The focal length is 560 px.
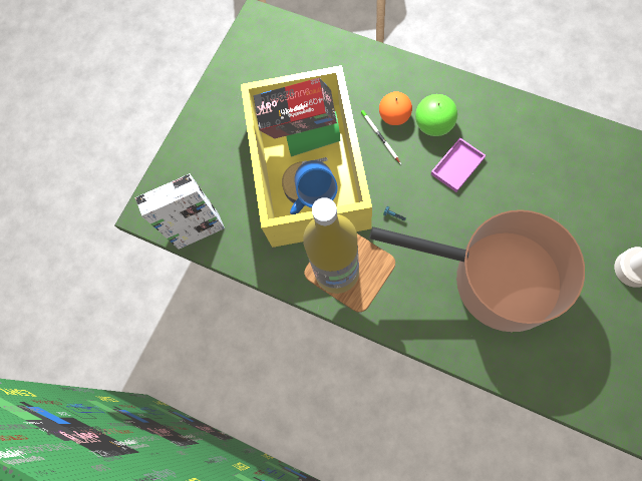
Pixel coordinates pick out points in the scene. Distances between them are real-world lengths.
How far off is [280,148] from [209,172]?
6.15 inches

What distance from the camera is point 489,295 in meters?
1.049

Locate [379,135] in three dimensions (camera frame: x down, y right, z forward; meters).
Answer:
(-0.217, 0.121, 1.164)

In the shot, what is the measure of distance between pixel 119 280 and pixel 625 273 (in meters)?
1.444

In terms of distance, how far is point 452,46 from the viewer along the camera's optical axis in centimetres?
198.2

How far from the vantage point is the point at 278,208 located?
1.136 metres

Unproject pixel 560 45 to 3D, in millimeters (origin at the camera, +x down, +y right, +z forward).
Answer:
(-682, 836, 1950)

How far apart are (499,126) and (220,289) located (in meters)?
1.006

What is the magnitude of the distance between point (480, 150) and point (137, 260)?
3.853 feet

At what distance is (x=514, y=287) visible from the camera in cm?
105.0

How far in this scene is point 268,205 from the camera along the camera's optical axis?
1057 millimetres

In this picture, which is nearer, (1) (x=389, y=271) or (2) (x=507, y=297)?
(1) (x=389, y=271)

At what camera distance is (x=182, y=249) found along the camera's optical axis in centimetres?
113.0

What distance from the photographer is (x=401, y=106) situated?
112.1 centimetres

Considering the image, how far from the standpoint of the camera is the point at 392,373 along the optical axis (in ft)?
5.448

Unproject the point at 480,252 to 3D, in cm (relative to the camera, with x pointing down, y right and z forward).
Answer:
(2.2, 30.7, 107.5)

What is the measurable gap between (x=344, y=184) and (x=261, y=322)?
73.7 cm

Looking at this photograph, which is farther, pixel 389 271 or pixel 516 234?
pixel 516 234

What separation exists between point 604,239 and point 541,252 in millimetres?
125

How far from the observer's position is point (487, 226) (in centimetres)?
101.4

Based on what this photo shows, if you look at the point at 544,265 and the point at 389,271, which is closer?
the point at 389,271
